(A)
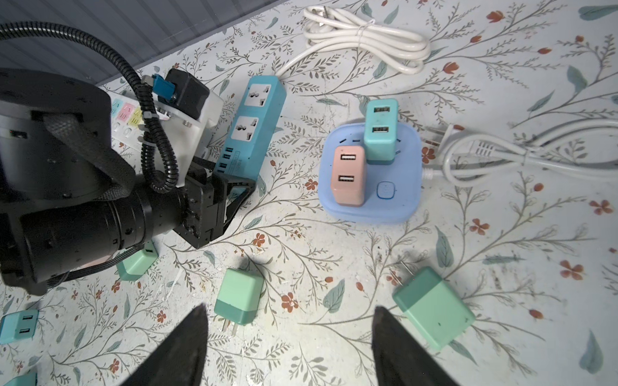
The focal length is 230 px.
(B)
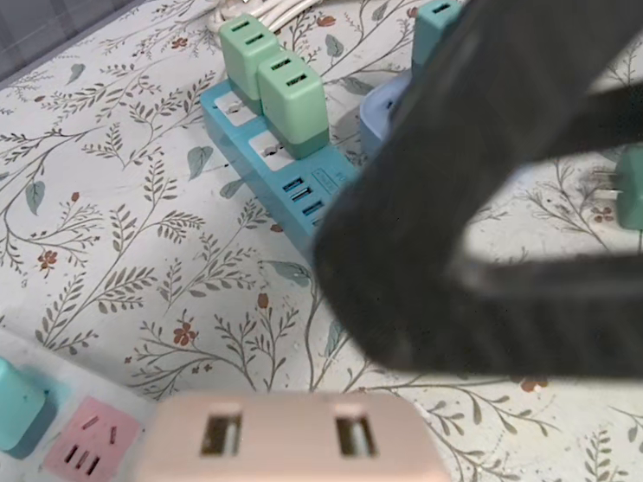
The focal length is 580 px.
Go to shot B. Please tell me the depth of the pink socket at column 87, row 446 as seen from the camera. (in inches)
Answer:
10.2
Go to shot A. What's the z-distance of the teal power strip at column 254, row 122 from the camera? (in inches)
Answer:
12.0
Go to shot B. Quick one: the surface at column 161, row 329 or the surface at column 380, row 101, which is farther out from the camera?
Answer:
surface at column 380, row 101
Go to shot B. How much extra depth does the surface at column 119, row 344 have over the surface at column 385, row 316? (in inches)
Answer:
10.4
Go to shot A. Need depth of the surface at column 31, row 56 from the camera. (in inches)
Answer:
19.0
